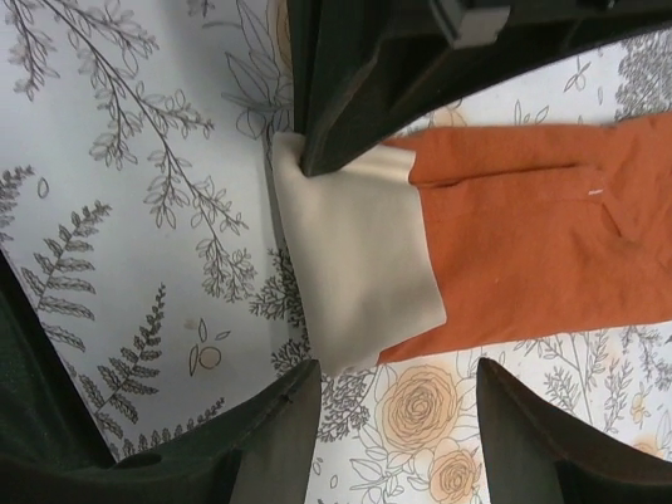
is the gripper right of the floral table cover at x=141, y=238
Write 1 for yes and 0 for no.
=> 1
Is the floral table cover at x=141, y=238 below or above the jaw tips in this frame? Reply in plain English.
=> In the frame, the floral table cover at x=141, y=238 is above the jaw tips.
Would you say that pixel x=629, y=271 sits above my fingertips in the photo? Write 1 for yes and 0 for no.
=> 1.
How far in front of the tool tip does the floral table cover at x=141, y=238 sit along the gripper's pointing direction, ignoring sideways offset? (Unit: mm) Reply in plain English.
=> Along where the gripper points, the separation between its tips and the floral table cover at x=141, y=238 is 31 millimeters.
